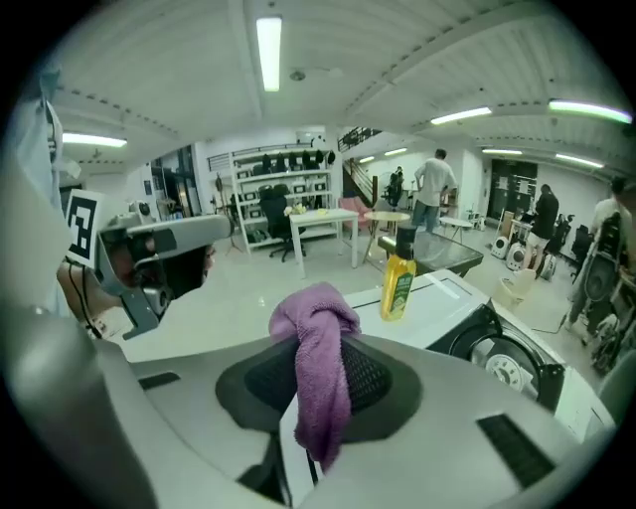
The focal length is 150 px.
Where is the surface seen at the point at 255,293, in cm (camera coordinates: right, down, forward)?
(-83.3, 47.2, 175.4)

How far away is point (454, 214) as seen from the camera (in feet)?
11.714

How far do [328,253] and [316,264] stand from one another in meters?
0.440

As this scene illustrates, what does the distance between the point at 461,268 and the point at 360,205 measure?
302.6 cm

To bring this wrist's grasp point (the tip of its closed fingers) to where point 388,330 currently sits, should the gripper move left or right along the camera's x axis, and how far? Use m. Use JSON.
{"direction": "right", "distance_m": 0.151}

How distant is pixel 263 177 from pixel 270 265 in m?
1.662

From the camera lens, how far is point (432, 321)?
0.288 meters

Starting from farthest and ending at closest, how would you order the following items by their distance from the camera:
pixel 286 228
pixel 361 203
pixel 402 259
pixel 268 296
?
pixel 361 203, pixel 286 228, pixel 268 296, pixel 402 259

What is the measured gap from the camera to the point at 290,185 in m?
2.837

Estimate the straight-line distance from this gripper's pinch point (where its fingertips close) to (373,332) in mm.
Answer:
248

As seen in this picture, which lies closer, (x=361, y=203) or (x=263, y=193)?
(x=263, y=193)

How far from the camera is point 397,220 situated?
163.4 centimetres

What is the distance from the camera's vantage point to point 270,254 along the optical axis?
2.705 m

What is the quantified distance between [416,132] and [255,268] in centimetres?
526.8

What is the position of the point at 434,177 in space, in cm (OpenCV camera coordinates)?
(184.6, -129.6, 195.5)

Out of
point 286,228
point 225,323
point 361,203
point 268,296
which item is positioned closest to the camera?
point 225,323

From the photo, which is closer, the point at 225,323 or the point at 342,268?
the point at 225,323

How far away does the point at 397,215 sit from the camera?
73.14 inches

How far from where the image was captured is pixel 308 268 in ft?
7.269

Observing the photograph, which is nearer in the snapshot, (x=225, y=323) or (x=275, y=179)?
(x=225, y=323)

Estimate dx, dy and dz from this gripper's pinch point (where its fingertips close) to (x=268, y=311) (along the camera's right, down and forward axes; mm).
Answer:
(-559, 534, 1372)

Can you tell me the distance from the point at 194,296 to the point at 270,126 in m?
3.851

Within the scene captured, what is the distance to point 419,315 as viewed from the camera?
1.026 ft

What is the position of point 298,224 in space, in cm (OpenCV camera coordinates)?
(-26.8, -35.9, 165.0)

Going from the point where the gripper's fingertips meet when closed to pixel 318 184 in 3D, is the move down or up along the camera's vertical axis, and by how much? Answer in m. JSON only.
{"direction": "up", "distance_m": 1.550}

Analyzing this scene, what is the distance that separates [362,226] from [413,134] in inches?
128.99

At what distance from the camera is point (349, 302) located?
384 mm
